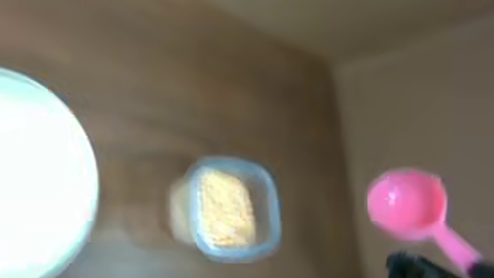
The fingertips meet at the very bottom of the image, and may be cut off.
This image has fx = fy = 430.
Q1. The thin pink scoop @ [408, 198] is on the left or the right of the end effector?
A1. right

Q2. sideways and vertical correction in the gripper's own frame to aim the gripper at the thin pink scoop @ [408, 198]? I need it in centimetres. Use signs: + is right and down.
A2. 21.7, 19.6

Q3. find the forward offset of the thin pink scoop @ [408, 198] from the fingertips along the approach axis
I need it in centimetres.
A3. 29.4

